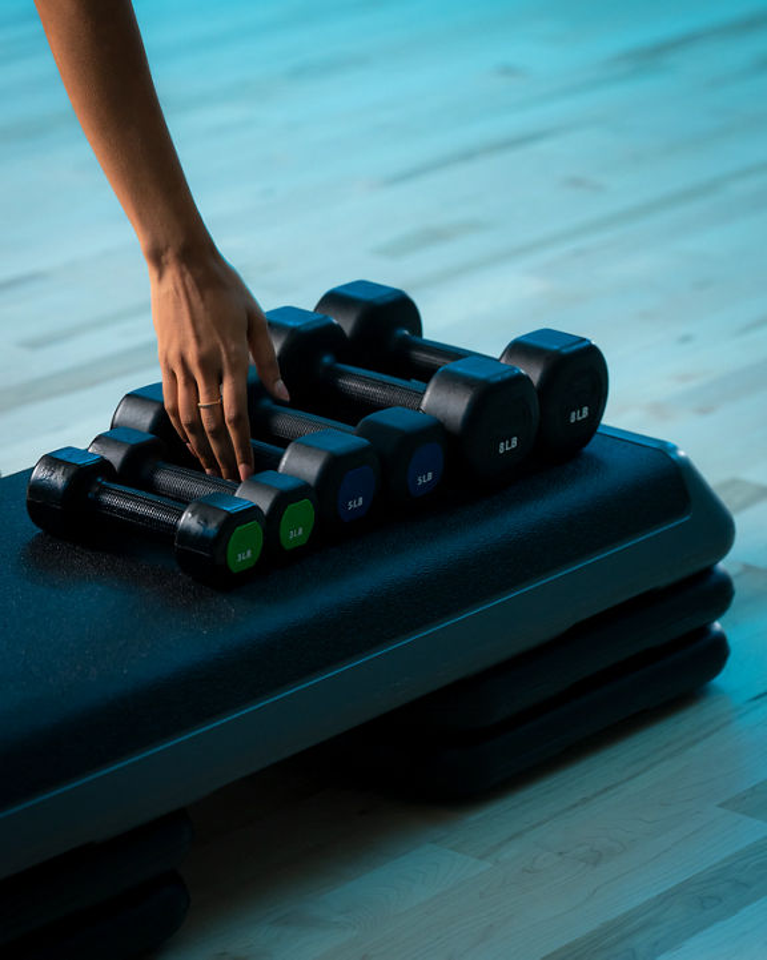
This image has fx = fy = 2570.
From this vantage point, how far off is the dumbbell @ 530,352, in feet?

Somewhere near 5.3 ft.

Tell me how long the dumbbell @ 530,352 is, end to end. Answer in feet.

Somewhere around 0.6 ft.

